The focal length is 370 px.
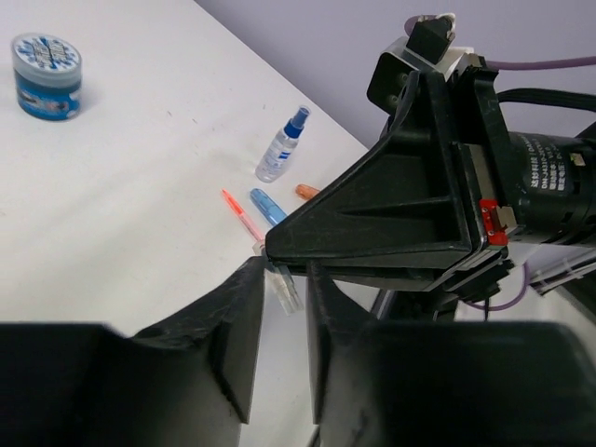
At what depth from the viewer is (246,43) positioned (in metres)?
0.768

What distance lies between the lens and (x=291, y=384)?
1.288ft

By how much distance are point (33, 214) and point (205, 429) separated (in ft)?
1.248

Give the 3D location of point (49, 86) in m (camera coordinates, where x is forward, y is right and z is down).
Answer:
(0.391, -0.268, -0.152)

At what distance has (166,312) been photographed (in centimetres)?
37.1

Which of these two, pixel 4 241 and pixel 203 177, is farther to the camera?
pixel 203 177

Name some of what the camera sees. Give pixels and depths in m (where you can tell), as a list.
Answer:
- blue stub [268, 205]: 0.503 m
- small spray bottle [283, 149]: 0.493 m
- orange stub [306, 192]
- thin orange pen [240, 212]: 0.485 m

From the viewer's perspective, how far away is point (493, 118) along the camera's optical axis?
157 millimetres

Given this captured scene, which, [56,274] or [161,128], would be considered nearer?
[56,274]

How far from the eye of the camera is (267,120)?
626 millimetres

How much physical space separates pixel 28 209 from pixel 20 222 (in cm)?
1.7

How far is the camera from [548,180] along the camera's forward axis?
16.0 centimetres

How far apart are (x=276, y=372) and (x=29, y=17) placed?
575 mm

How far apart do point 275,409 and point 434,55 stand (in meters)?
0.342

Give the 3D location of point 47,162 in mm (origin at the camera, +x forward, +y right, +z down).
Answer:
(397, -274, -71)

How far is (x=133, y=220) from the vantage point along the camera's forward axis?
40.9 centimetres

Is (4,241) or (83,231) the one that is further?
(83,231)

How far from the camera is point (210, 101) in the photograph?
58.4cm
